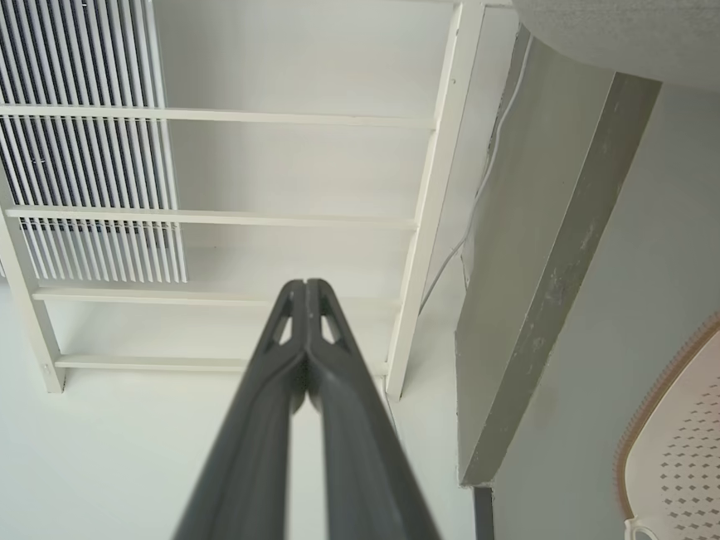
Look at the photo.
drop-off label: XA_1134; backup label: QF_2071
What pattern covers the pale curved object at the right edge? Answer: It has a pattern of many small holes.
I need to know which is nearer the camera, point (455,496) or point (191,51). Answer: point (191,51)
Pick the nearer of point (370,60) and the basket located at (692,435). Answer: basket located at (692,435)
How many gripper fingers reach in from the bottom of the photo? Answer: Two
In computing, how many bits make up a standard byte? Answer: A standard byte is made up of eight bits.
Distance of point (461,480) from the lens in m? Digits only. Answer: 1.024
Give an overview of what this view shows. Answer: The view shows a pale room with a white ladder-like frame and a panel of slats with dark gaps at the upper left. A dark gripper reaches in from the bottom, and a greyish beam or ledge runs along the right. At the right edge is part of a pale object dotted with small holes.
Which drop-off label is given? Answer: XA_1134
